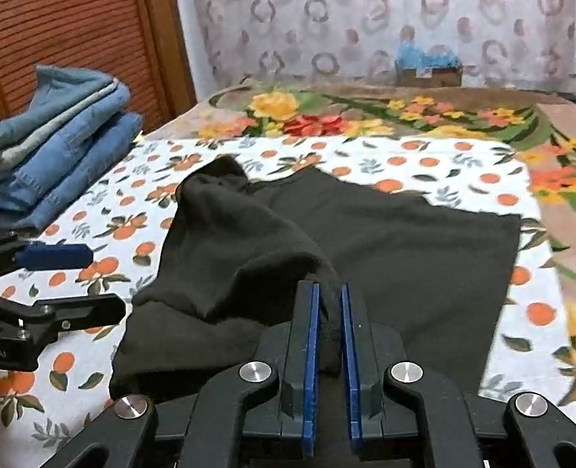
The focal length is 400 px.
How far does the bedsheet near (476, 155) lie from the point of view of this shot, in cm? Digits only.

40.2

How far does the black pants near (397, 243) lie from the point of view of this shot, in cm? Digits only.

30.8

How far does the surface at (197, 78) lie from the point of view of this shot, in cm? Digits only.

236.8

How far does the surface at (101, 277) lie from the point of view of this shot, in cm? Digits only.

33.7

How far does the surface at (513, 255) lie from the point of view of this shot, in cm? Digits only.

27.3

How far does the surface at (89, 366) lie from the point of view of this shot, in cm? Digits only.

25.6

